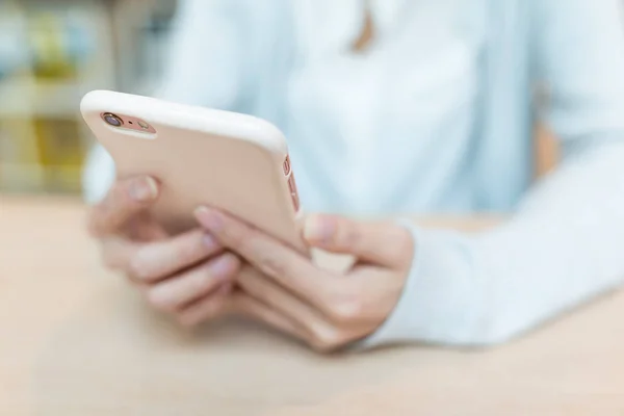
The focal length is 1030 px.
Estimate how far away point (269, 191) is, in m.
0.35
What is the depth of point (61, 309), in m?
0.44
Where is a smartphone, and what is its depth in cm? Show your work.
Position in the image: (201, 161)
Edges: (80, 105), (301, 209)
Apparent span = √((301 - 80)² + (209 - 105)²) = 244 px
Real span ≈ 8.3 cm
Distance from the camera = focal length × real span / apparent span = 1030 × 8.3 / 244 = 35.0 cm
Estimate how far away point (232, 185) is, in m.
0.36
